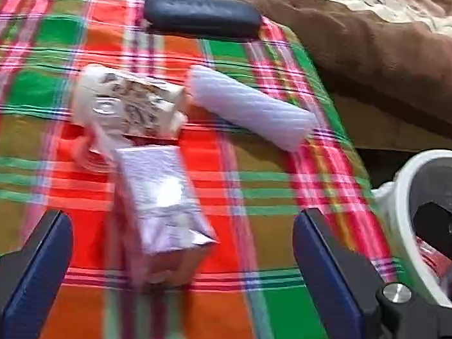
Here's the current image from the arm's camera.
> Which of the white foam roll at (281,122) and the brown blanket at (395,33) is at the greater distance from the camera?
the brown blanket
> Length of the white foam roll at (281,122) (longest side)?
108 millimeters
> What's the 3D distance the brown blanket at (395,33) to the white foam roll at (281,122)?
563 millimeters
> How wide does the white foam roll at (281,122) measure?
32 millimeters
